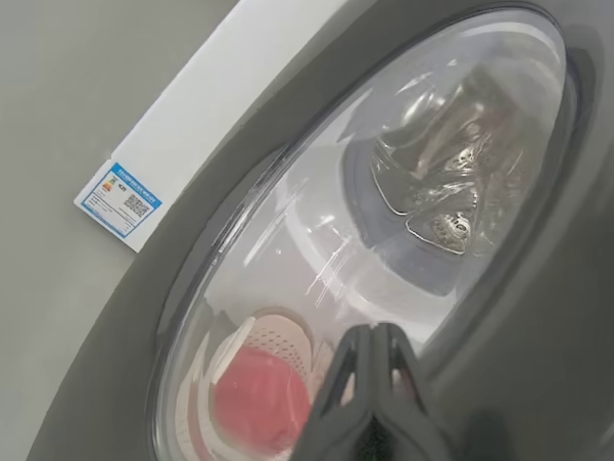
Query: the spot at (75, 164) or the spot at (131, 172) nearer to camera
Result: Going with the spot at (131, 172).
Query: the spot at (163, 129) or the blue label at (120, 198) nearer to camera
Result: Going with the spot at (163, 129).
Query: the spot at (93, 128) or the spot at (42, 280) nearer to camera
Result: Going with the spot at (42, 280).
Query: how far away is the blue label at (120, 198) from the spot at (131, 172)
A rough figure will do.
Result: 55 millimeters or so.
Query: distance the spot at (163, 129) and the spot at (74, 81)
A rough figure will do.
Result: 320 millimeters or so.
Query: The spot at (42, 280) to the spot at (35, 125), how far? A rough figure will do.
Result: They're about 234 millimeters apart.
Query: How far into the scene is the spot at (74, 81), counting from the camera? A rough figure will do.
Result: That's 823 millimeters.
